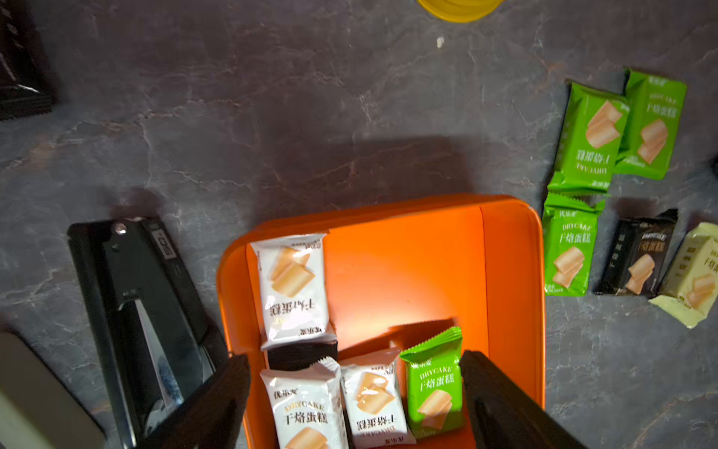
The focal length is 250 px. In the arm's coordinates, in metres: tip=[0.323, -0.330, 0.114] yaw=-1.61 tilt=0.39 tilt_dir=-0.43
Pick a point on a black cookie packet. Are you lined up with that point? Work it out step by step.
Black cookie packet: pixel (303, 355)
Going straight down, the gripper lands at: (336, 278)
Offset right in the picture ≈ -0.025 m
Offset up in the picture ≈ -0.051 m
Picture right, in the arm's axes = (cos(yaw), sin(yaw)) = (cos(-1.61), sin(-1.61)) = (-0.039, -0.999)
Picture up, in the arm's axes = (-sin(yaw), cos(yaw)) = (0.999, -0.039)
Move = offset right × picture right + offset up × picture up = -0.025 × (-0.039, -0.999) + (-0.051) × (0.999, -0.039) = (-0.050, 0.027) m
New position = tip + move = (0.323, -0.330) + (-0.050, 0.027) = (0.273, -0.303) m
Length of the move = √((-0.050)² + 0.027²) = 0.057 m
Lined up (within 0.02 m)? 0.057 ≥ 0.02, so no
